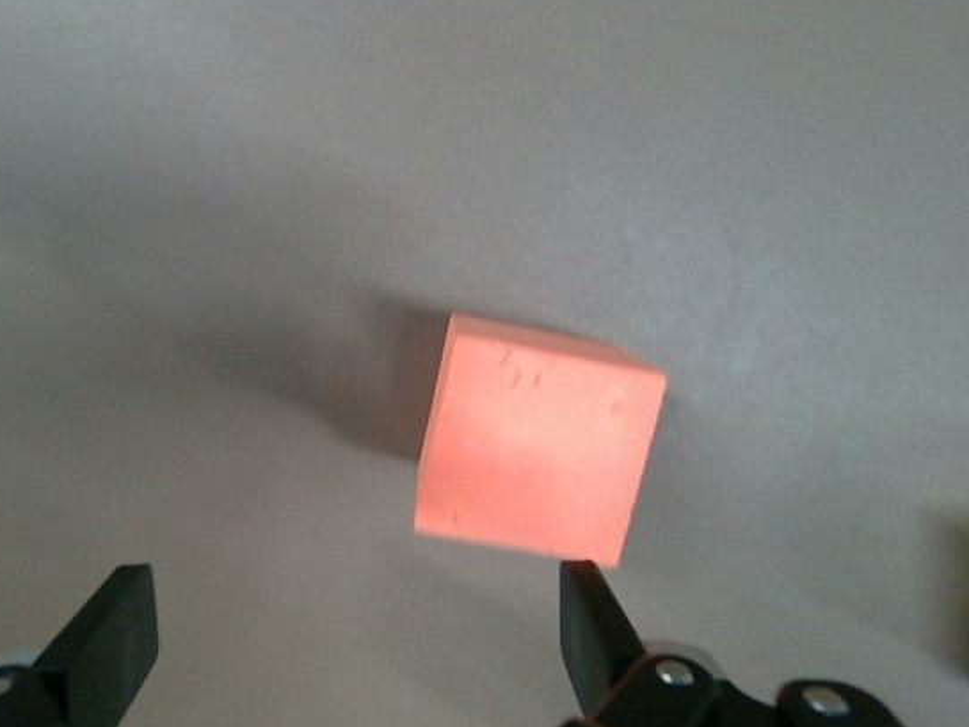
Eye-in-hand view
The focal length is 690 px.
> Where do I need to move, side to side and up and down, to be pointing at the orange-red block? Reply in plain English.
About 52 mm to the right and 28 mm up.
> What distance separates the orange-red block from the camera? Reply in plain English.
Around 198 mm.
